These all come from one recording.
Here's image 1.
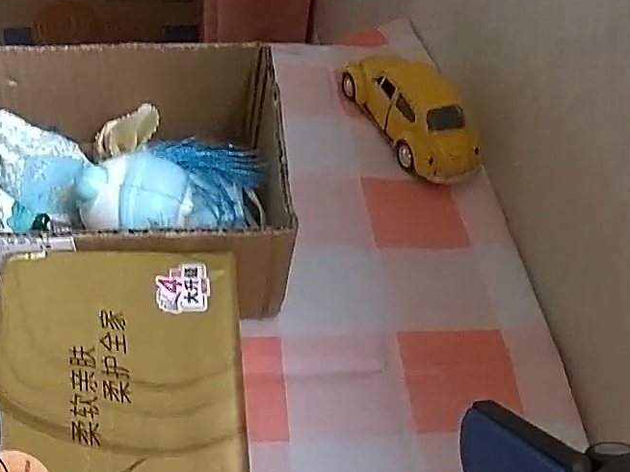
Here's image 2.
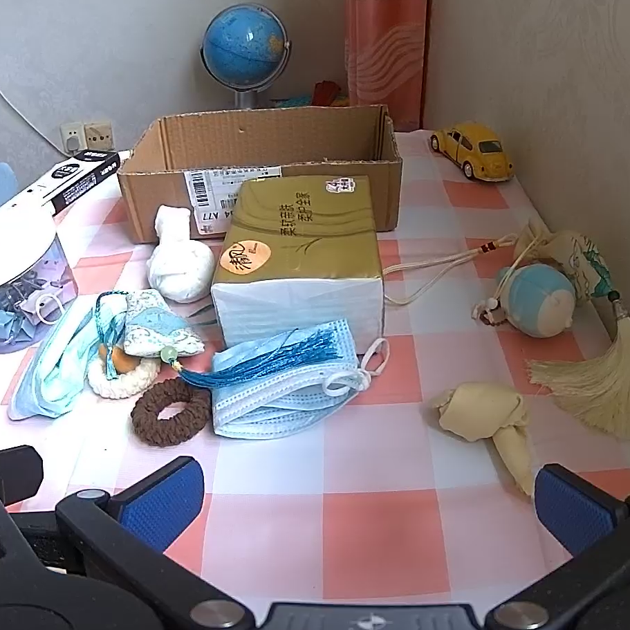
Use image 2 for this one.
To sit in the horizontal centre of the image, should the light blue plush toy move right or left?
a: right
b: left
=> b
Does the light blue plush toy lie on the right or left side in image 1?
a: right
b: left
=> b
